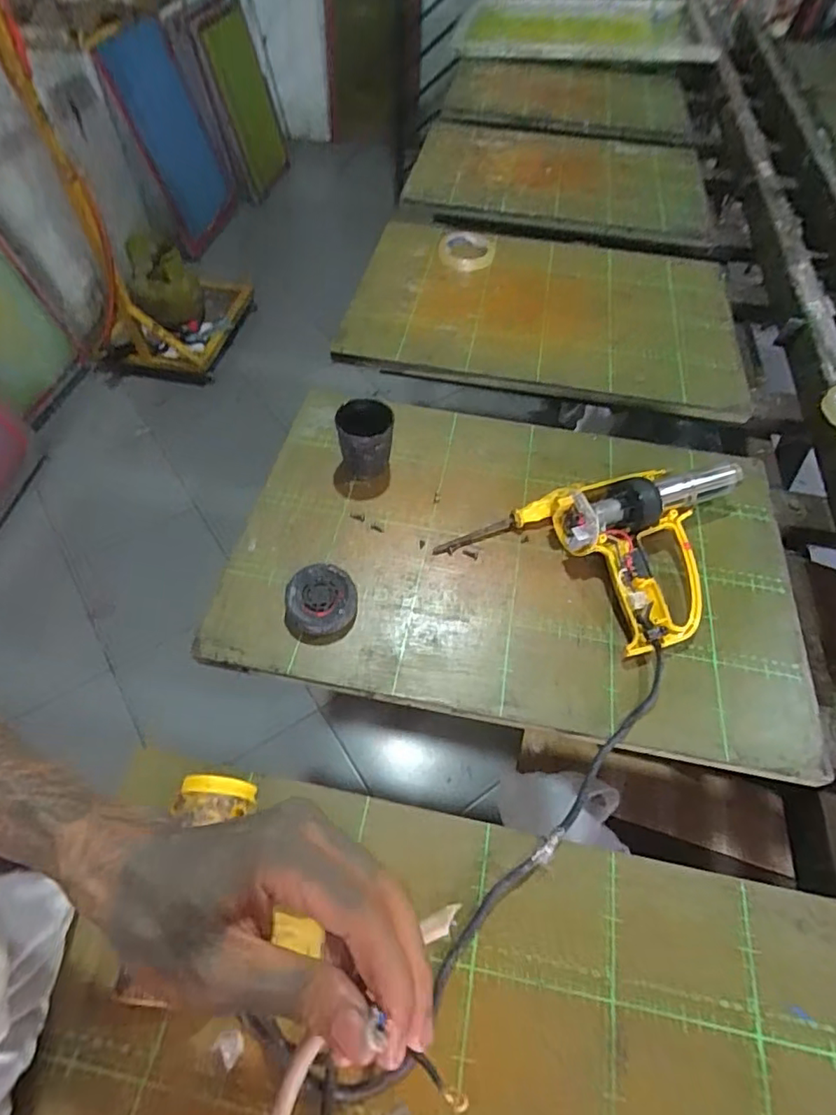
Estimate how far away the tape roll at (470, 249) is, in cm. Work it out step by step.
Endpoints: (438, 252), (495, 252)
Physical size ≈ 9.7 cm
Size in pixels = 495 - 438 = 57 px
Focal length ≈ 560 px
Distance = focal length · physical size / size in pixels = 560 · 9.7 / 57 = 95.3 cm
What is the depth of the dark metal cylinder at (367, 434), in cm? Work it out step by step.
Endpoints: (364, 398), (364, 480)
Physical size ≈ 9.6 cm
Size in pixels = 480 - 398 = 82 px
Distance = focal length · physical size / size in pixels = 560 · 9.6 / 82 = 65.6 cm
